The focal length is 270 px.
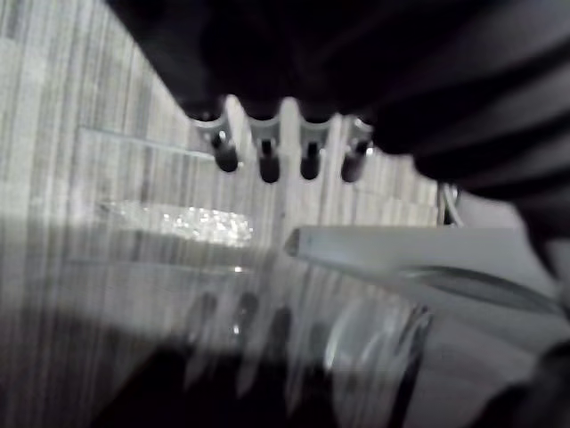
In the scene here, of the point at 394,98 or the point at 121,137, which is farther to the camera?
the point at 121,137

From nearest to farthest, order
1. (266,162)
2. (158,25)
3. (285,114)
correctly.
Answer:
(158,25), (266,162), (285,114)

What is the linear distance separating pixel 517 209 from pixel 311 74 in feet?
0.325

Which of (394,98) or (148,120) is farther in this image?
(148,120)

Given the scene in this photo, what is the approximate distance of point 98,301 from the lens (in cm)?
51.5

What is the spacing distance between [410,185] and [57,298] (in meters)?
0.908

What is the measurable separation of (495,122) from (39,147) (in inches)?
25.18

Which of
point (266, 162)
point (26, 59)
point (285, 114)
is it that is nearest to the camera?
point (266, 162)

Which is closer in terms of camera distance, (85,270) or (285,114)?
(85,270)

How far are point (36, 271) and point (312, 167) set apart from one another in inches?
22.72

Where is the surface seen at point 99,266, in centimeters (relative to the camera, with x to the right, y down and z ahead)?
(-36.8, 8.4, 51.3)

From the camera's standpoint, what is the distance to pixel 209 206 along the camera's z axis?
594 mm

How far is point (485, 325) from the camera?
28.4 centimetres

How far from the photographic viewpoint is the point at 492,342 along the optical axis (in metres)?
0.298

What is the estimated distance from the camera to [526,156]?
0.067 metres

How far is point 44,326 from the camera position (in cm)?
48.2

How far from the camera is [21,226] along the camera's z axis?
1.512 feet

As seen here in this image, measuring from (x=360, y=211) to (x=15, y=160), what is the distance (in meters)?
0.739

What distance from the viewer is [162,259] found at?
1.836 feet

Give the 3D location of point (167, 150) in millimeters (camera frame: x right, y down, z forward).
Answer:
(-255, -146, 551)

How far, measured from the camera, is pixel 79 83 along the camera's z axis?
1.587 feet

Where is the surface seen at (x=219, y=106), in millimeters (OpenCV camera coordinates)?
(-28, -44, 102)

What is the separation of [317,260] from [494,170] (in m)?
0.513
